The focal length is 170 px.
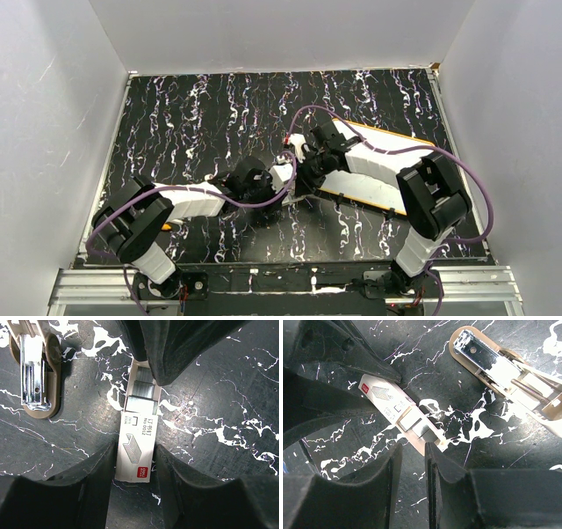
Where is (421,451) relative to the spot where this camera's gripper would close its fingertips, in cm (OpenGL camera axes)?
(0.7, -0.8, -2.2)

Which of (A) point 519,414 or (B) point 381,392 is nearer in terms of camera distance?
(A) point 519,414

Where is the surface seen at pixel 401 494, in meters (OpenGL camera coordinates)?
(-0.026, -0.084, -0.208)

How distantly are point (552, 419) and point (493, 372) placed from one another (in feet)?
0.194

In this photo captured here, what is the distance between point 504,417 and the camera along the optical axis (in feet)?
0.483

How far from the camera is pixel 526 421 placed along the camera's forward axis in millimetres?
142

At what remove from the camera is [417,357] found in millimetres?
163

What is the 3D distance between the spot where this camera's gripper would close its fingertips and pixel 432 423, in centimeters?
3.5

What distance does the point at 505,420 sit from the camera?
0.147 meters

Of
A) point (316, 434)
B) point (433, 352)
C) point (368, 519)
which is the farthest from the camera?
point (316, 434)

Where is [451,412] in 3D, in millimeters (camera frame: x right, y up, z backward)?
(28, 12, -163)

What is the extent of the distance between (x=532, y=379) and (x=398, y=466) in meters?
0.107

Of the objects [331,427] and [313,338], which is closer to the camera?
[313,338]

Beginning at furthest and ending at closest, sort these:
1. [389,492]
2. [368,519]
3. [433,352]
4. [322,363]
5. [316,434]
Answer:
[316,434] > [322,363] > [433,352] > [389,492] > [368,519]

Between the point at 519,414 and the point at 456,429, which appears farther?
the point at 456,429

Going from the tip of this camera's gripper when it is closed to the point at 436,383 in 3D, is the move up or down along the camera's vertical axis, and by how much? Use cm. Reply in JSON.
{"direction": "up", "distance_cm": 5.7}

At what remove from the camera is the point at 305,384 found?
13.9cm

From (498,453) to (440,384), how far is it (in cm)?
8.3

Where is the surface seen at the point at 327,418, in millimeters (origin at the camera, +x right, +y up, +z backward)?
(-72, 6, -129)

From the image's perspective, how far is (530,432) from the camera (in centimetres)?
14.2

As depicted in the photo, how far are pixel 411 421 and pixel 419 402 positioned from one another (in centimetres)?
2.1

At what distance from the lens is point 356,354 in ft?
0.363

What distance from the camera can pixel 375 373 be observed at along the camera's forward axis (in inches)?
5.37

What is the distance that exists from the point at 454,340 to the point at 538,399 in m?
0.080

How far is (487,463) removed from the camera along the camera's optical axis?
0.161 m

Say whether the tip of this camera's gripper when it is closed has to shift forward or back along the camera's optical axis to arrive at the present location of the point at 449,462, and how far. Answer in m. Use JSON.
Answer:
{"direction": "back", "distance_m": 0.054}

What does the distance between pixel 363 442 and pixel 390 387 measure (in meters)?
0.088
